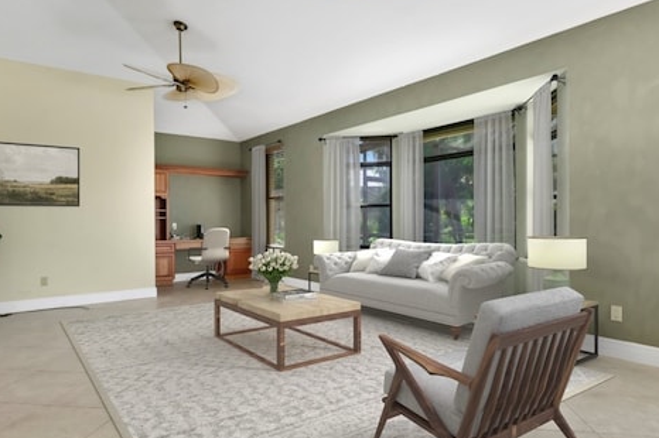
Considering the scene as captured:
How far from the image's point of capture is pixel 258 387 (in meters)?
2.95

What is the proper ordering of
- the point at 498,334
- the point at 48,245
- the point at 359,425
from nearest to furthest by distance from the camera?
1. the point at 498,334
2. the point at 359,425
3. the point at 48,245

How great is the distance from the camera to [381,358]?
141 inches

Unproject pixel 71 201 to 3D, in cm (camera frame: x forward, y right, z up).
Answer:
(598, -361, 24)

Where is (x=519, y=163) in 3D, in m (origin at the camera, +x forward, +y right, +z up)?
(5.32, 2.33, 0.67)

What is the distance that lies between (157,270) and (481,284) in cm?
566

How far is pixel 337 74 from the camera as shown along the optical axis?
576 centimetres

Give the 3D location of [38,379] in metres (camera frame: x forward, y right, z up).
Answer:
(3.11, -2.16, -1.20)

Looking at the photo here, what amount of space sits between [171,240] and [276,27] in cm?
434

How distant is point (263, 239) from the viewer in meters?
8.50

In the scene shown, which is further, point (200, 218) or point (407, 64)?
point (200, 218)

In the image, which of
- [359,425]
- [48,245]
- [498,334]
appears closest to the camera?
[498,334]

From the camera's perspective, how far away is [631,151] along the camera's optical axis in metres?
3.61

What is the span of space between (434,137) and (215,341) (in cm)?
428

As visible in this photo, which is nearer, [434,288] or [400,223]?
[434,288]

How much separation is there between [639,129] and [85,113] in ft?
21.5

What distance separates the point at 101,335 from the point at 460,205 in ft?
15.5

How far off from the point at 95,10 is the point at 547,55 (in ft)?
16.9

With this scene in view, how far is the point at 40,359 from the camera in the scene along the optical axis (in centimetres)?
358

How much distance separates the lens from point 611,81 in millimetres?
3732

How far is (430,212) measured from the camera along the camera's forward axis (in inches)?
255

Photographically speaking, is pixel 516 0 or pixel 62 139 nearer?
pixel 516 0

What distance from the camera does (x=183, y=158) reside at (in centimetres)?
864
